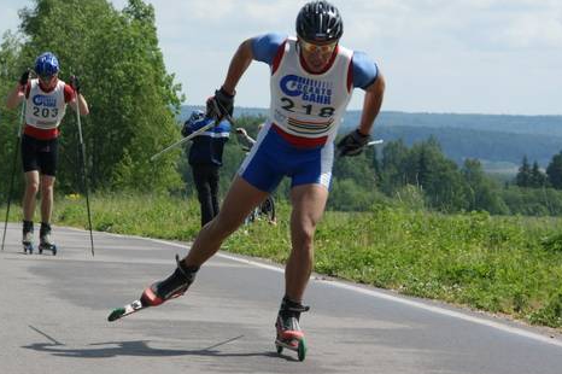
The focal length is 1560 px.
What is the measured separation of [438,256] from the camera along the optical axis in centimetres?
1579

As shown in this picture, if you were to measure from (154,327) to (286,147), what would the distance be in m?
1.72

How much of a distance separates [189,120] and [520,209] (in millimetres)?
5944

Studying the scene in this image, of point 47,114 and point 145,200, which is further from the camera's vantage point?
point 145,200

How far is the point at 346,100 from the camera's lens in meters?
8.92

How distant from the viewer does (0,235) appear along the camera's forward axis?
2116 centimetres

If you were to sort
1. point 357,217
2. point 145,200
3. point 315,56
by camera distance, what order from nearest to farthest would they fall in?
point 315,56
point 357,217
point 145,200

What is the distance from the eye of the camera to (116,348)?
8.95 metres

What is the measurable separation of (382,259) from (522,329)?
480cm

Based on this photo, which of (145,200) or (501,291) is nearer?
(501,291)

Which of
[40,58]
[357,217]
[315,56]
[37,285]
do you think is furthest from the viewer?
[357,217]

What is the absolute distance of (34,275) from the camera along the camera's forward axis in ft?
45.2

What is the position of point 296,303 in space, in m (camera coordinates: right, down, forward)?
(0.09, 0.67, 9.05)

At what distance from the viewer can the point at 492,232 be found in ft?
61.1

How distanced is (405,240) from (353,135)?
337 inches

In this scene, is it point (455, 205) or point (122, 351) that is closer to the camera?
point (122, 351)

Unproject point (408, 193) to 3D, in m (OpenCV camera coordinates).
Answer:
(1.83, 0.10, 22.47)

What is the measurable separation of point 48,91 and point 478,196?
1459cm

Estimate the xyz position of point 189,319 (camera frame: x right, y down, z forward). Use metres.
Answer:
(-0.62, 0.90, 10.67)

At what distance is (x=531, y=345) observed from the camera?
32.6 ft

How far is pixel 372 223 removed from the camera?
1959 cm

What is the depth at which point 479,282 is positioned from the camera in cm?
1383

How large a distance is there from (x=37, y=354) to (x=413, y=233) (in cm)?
1063
